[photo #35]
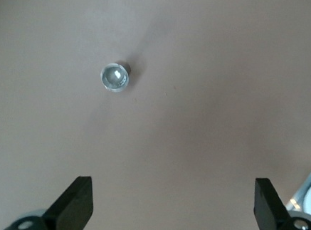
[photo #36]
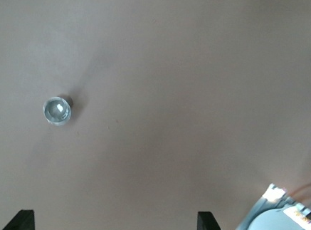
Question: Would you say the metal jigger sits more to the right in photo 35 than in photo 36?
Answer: yes

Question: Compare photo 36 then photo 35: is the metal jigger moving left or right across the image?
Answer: right

